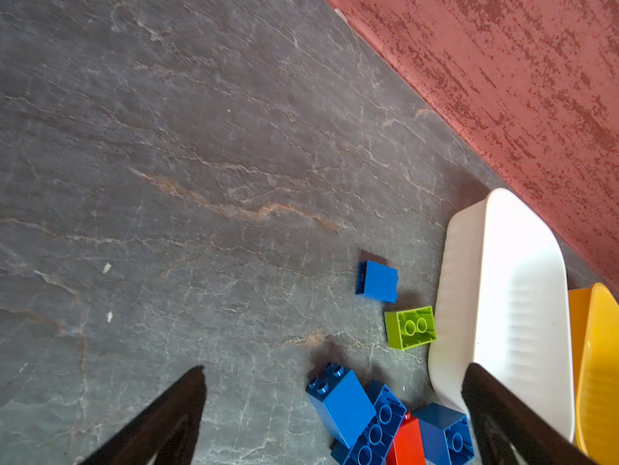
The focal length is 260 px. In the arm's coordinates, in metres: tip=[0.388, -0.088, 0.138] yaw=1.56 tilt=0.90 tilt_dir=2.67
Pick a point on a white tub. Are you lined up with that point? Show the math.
White tub: at (460, 249)
Where the gripper would land if lowered straight down: (250, 350)
Gap right in the picture ≈ 0.215 m
Gap up in the picture ≈ 0.091 m
Picture right, in the arm's axes = (cos(yaw), sin(yaw)) = (cos(1.56), sin(1.56)) = (0.011, 1.000)
Picture up, in the arm's axes = (-sin(yaw), cos(yaw)) = (-1.000, 0.011)
Move = gap right × picture right + gap up × picture up = 0.215 × (0.011, 1.000) + 0.091 × (-1.000, 0.011) = (-0.089, 0.216) m
Target = tip + move = (0.388, -0.088) + (-0.089, 0.216) = (0.299, 0.128) m
Distance to move = √((-0.089)² + 0.216²) = 0.234 m
Lined up (within 0.02 m)? 0.234 ≥ 0.02, so no
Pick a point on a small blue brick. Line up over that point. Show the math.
Small blue brick: at (377, 282)
Where the gripper would land if lowered straight down: (250, 350)
Gap right in the picture ≈ 0.110 m
Gap up in the picture ≈ 0.053 m
Picture right, in the arm's axes = (cos(yaw), sin(yaw)) = (cos(1.56), sin(1.56)) = (0.011, 1.000)
Picture up, in the arm's axes = (-sin(yaw), cos(yaw)) = (-1.000, 0.011)
Move = gap right × picture right + gap up × picture up = 0.110 × (0.011, 1.000) + 0.053 × (-1.000, 0.011) = (-0.052, 0.111) m
Target = tip + move = (0.388, -0.088) + (-0.052, 0.111) = (0.336, 0.023) m
Distance to move = √((-0.052)² + 0.111²) = 0.123 m
Lined up before moving (within 0.02 m)? 0.123 ≥ 0.02, so no
